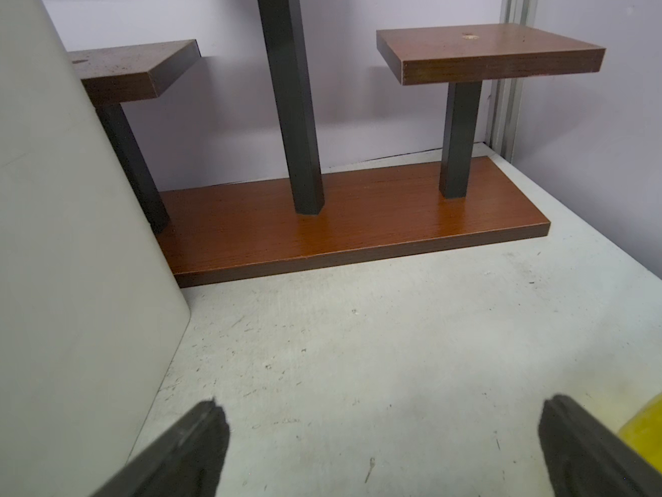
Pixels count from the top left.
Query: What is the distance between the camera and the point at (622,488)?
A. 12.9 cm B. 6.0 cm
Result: B. 6.0 cm
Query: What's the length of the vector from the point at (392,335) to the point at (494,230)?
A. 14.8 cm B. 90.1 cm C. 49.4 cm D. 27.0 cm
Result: A. 14.8 cm
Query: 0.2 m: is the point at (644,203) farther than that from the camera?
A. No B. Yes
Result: B. Yes
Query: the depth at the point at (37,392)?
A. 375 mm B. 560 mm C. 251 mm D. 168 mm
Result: D. 168 mm
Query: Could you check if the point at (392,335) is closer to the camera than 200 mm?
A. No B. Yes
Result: A. No
